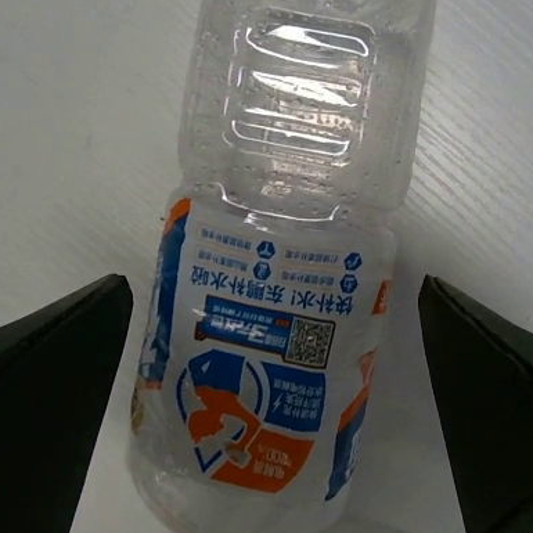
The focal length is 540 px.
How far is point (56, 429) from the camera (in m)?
0.106
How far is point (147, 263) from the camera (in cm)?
20.2
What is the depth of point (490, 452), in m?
0.098
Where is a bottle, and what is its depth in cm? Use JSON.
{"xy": [356, 46], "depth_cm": 18.6}
